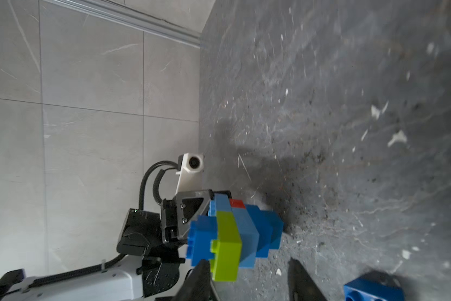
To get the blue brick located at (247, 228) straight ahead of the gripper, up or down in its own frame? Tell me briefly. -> The gripper should go down.
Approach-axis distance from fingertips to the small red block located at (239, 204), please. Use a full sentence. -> Only counting the approach direction, the small red block located at (239, 204) is forward of the fingertip plane by 0.111 metres.
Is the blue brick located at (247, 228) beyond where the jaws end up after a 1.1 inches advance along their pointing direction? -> yep
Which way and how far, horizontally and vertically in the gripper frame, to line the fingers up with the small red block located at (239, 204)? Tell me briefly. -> Shift 0.015 metres left and 0.049 metres down.
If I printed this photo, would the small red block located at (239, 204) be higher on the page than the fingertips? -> Yep.
